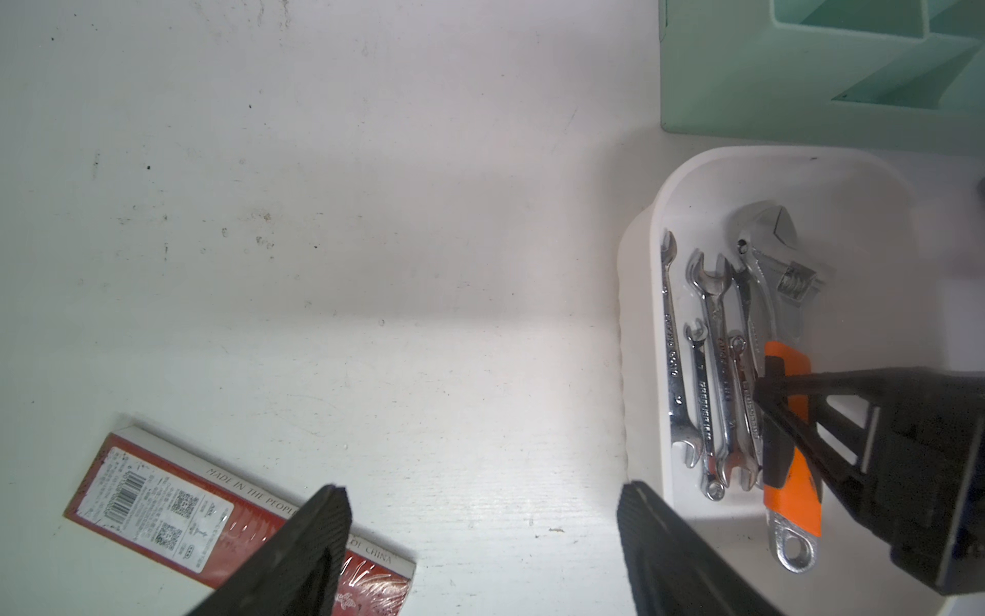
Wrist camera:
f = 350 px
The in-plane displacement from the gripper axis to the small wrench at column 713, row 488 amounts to 154 millimeters to the right and 124 millimeters down.
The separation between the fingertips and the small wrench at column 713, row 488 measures 219 millimeters.
